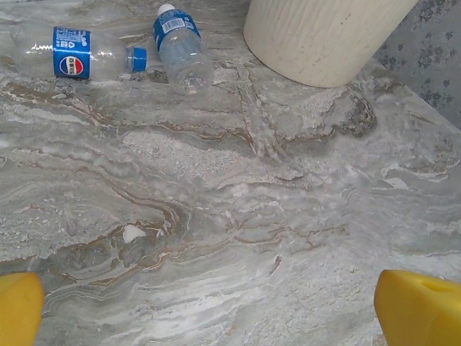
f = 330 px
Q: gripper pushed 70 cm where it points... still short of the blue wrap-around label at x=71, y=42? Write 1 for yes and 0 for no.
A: 0
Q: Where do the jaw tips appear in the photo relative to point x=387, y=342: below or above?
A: above
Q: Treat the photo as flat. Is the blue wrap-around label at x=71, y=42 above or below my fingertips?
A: above
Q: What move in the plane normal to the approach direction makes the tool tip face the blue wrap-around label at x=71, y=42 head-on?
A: 16.0 cm left and 3.5 cm up
